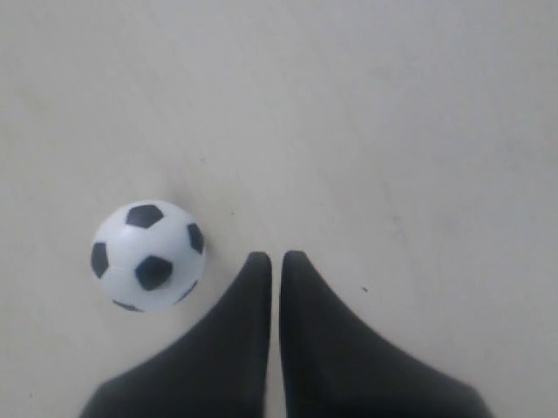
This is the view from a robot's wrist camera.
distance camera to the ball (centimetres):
12.0
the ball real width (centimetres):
3.2
